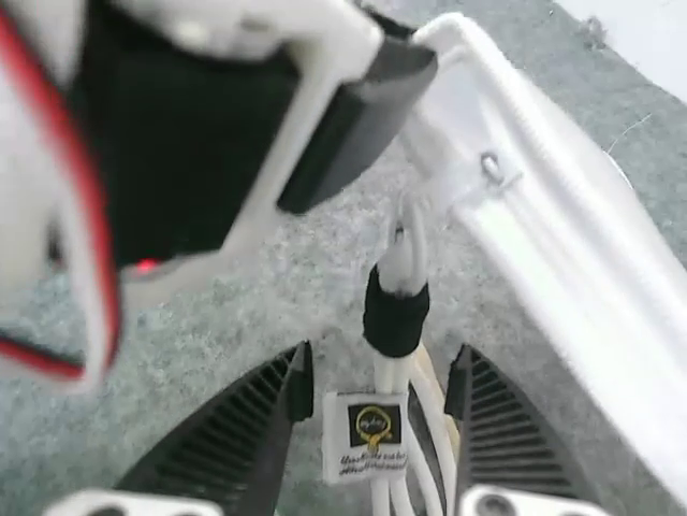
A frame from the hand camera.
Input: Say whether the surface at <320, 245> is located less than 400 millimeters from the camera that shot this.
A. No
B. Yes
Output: B
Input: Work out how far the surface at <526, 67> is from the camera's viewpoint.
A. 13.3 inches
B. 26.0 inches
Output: A
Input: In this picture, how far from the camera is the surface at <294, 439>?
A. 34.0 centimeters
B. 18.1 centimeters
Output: B
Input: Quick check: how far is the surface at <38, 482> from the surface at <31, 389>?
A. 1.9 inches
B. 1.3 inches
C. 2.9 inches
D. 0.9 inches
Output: B
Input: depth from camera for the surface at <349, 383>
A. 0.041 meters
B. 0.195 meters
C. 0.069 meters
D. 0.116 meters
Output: B
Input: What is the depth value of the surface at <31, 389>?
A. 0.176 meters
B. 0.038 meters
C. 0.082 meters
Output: A
